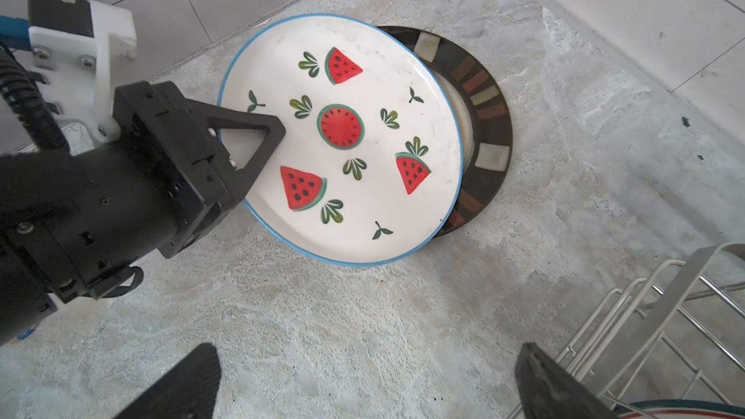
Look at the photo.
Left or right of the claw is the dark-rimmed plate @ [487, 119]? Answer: right
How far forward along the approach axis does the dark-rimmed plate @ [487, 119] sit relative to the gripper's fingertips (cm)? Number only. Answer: 23.0
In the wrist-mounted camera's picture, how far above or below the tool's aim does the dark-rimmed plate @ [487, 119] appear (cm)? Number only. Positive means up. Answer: +0.6
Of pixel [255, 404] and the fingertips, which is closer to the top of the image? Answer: the fingertips
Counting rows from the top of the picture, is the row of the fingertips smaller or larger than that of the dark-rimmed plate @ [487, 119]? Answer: larger
